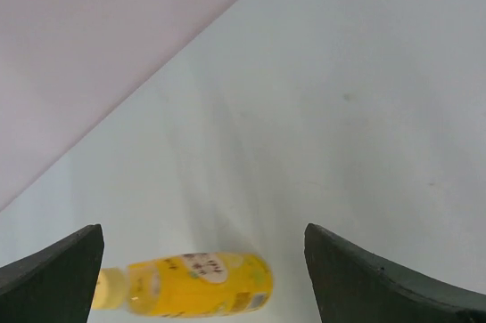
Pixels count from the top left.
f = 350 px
### Which side of the tall yellow bottle near (193,285) is the midpoint between the tall yellow bottle near (193,285) and the yellow cap near (109,296), right or left?
left

### For a viewer looking at a mirror reflection of this photo, which item sits on the left-hand side, the tall yellow bottle near (193,285) or the yellow cap near (109,296)?
the tall yellow bottle

